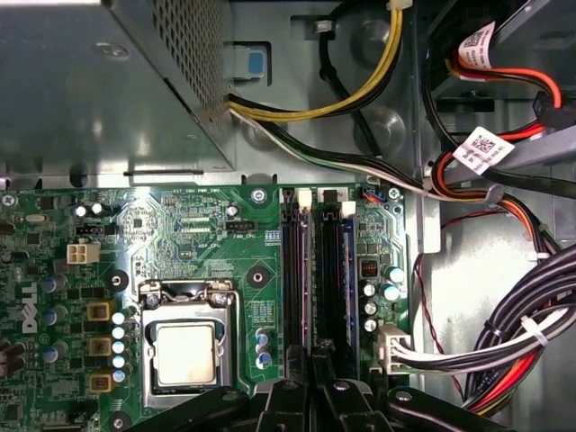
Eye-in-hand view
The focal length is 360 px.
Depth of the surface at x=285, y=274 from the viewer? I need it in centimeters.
I'd say 17.7 cm.
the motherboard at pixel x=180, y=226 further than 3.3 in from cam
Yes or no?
yes
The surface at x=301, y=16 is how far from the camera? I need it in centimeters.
20.6 cm, roughly.
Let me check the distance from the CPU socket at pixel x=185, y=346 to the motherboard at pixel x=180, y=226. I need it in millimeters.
Around 62 mm.
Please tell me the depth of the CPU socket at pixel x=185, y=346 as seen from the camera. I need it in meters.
The CPU socket at pixel x=185, y=346 sits about 0.183 m away.
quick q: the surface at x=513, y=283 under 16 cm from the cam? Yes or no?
no
